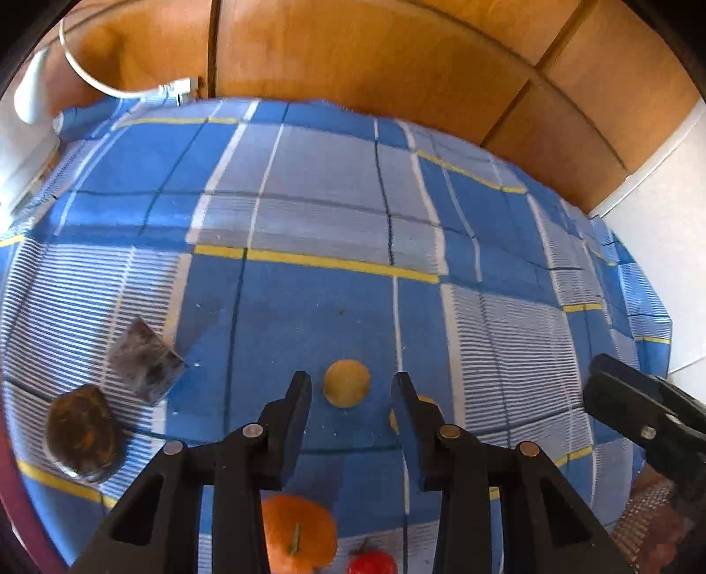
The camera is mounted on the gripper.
> How much is the width of the yellow ball?
a) 1.3 centimeters
b) 2.3 centimeters
c) 0.7 centimeters
b) 2.3 centimeters
> How far is the orange from me, looking through this camera?
a) 12.8 centimeters
b) 21.0 centimeters
c) 7.8 centimeters
d) 34.4 centimeters
c) 7.8 centimeters
> Camera distance of the checked cloth?
a) 18.9 centimeters
b) 6.8 centimeters
c) 4.1 centimeters
d) 11.3 centimeters
a) 18.9 centimeters
